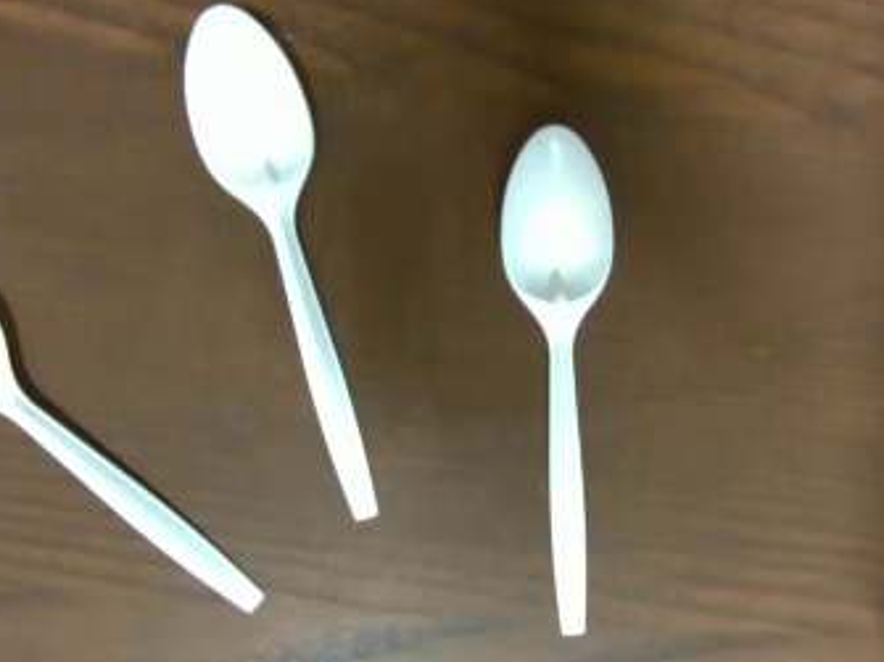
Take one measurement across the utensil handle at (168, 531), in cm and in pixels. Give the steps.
True size ~ 10.1 cm
Opposite edges: (13, 404), (256, 603)
Size in pixels = sqrt((256 - 13)**2 + (603 - 404)**2) = 314 px
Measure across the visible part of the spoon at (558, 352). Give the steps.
True size ~ 16.0 cm
Opposite edges: (558, 127), (558, 607)
Size in pixels = 607 - 127 = 480 px
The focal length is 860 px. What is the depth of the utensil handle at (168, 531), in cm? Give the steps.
Distance from the camera = focal length * true size / size in pixels = 860 * 10.1 / 314 = 27.7 cm
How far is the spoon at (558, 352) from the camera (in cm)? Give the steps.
Distance from the camera = focal length * true size / size in pixels = 860 * 16.0 / 480 = 28.7 cm
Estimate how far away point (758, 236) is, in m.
0.304
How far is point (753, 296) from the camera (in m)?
0.304
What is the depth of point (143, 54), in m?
0.282
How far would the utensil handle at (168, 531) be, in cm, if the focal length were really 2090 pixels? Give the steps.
Distance from the camera = focal length * true size / size in pixels = 2090 * 10.1 / 314 = 67.2 cm
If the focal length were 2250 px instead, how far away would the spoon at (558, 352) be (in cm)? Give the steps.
Distance from the camera = focal length * true size / size in pixels = 2250 * 16.0 / 480 = 75.0 cm
